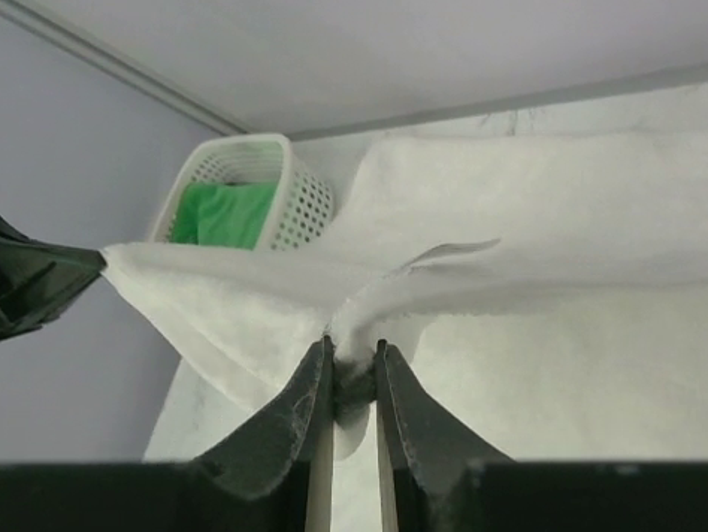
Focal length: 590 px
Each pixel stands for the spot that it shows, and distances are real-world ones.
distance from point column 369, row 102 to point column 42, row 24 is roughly 442 mm
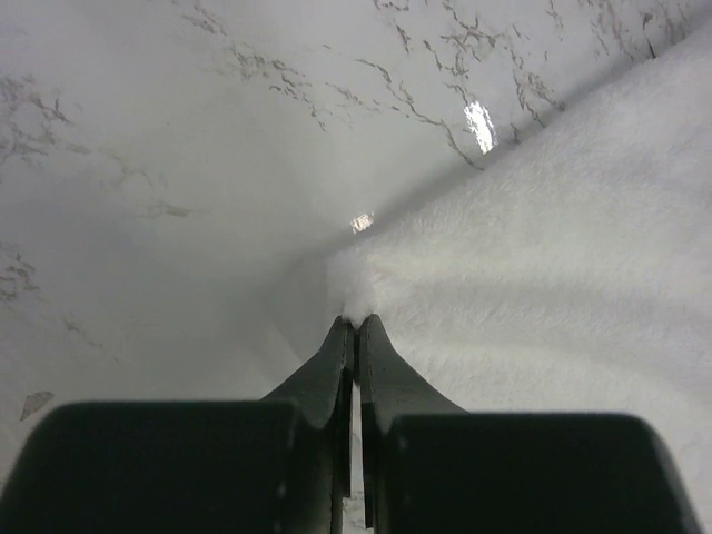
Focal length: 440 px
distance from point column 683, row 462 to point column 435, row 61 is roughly 249 mm
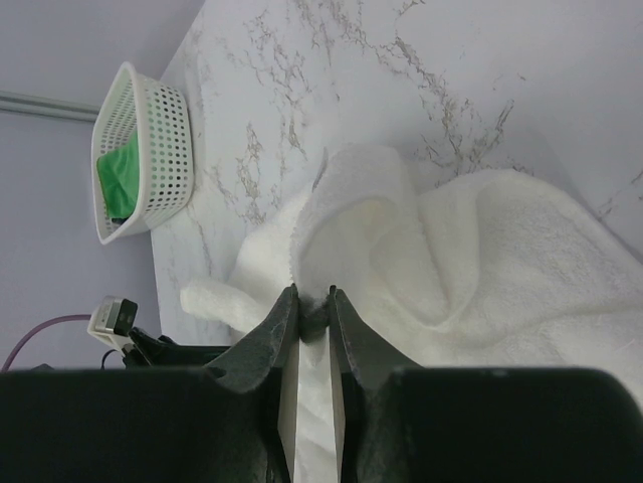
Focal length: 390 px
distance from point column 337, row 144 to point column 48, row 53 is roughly 579 mm
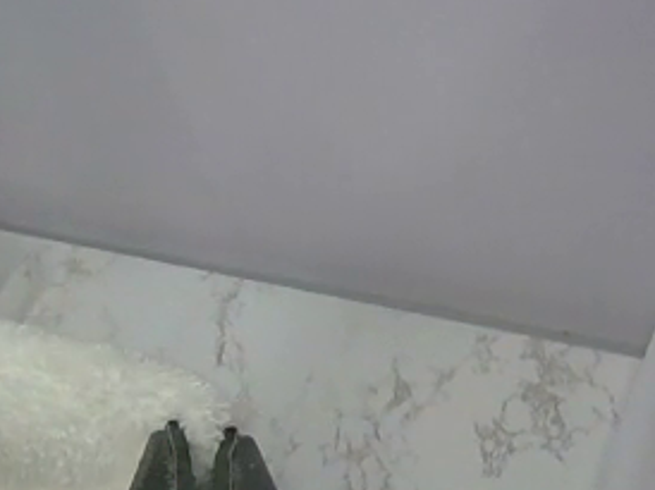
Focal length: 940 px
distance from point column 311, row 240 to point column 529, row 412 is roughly 226 mm
